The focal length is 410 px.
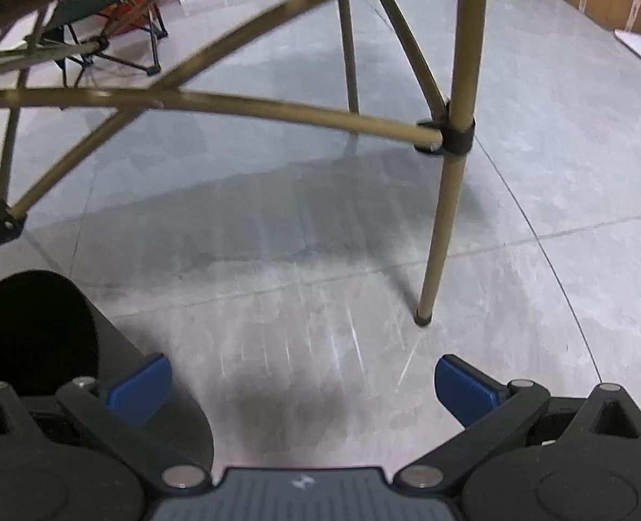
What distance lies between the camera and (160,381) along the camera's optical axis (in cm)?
11.7

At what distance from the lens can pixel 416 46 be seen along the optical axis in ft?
1.028

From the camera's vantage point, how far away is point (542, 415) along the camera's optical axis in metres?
0.079

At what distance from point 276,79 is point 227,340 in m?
0.672

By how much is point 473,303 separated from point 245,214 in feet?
1.286

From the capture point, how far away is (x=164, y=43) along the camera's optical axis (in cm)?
116.3

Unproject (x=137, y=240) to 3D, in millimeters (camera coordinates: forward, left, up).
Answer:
(660, 320, 35)

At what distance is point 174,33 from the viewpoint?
1.210m

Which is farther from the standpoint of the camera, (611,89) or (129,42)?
(129,42)

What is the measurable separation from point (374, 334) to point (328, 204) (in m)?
0.243

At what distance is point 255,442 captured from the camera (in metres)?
0.459

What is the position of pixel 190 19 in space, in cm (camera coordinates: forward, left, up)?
(128.0, 48.3, 91.3)

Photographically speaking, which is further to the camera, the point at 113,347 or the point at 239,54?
the point at 239,54

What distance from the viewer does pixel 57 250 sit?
0.667m

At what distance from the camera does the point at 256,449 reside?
1.488 feet

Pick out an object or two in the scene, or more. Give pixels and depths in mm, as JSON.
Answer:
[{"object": "bin", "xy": [20, 332], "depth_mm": 328}, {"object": "folding table", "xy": [446, 207], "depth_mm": 348}]

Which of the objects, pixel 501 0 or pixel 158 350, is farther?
pixel 501 0

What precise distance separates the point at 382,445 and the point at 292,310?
0.727 feet
